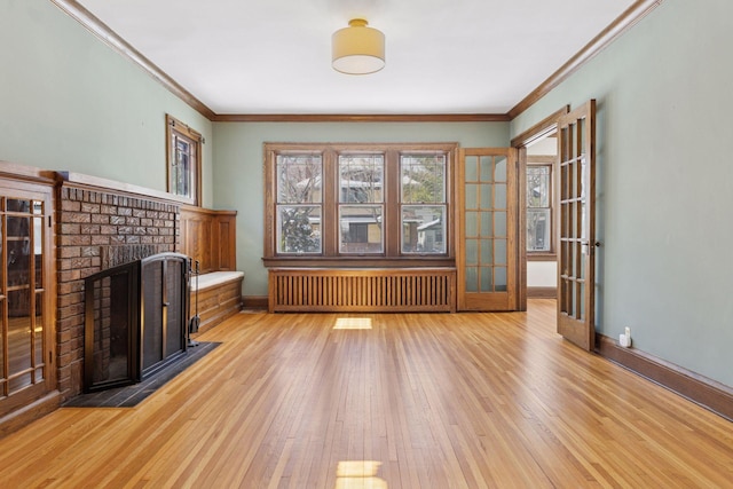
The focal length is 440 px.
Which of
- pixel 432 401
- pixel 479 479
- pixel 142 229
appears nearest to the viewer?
pixel 479 479

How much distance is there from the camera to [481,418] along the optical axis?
260 centimetres

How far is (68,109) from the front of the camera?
3379 mm

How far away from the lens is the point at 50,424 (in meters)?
2.56

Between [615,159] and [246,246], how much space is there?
16.1ft

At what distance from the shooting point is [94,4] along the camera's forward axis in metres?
3.41

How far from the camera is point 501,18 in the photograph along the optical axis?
3695 millimetres

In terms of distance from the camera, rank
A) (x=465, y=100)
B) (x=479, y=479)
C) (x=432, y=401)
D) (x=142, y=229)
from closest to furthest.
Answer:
(x=479, y=479) → (x=432, y=401) → (x=142, y=229) → (x=465, y=100)

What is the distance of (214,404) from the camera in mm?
2838

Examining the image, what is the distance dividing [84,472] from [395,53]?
13.3 ft

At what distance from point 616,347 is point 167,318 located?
381cm

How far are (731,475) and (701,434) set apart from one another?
0.45 m

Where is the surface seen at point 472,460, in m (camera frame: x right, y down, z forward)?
(0.50, 1.03, 2.10)

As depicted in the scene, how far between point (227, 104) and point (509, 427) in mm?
5394

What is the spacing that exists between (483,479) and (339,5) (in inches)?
131

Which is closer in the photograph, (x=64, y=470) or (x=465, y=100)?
(x=64, y=470)

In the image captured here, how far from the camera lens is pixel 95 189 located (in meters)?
3.07

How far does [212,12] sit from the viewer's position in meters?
3.54

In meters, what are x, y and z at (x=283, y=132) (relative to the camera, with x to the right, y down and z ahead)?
(-1.24, -1.68, 6.61)

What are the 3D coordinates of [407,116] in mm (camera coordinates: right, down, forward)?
(602, -1900, 6551)

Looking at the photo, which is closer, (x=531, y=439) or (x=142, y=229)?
(x=531, y=439)

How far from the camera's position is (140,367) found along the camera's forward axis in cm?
322

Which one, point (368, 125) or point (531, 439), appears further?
point (368, 125)
